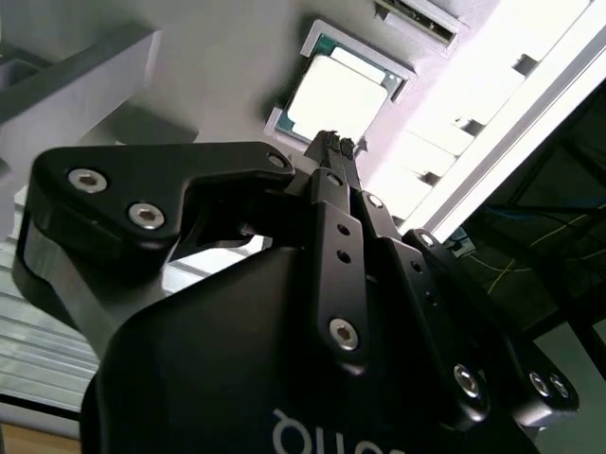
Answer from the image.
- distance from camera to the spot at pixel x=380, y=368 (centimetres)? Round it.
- 8 cm
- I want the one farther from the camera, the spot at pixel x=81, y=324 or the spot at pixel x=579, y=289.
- The spot at pixel x=579, y=289
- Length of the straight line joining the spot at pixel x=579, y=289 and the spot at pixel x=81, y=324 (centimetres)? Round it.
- 178 cm
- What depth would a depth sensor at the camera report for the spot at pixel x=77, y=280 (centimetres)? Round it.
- 7 cm
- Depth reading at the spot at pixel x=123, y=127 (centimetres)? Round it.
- 22 cm
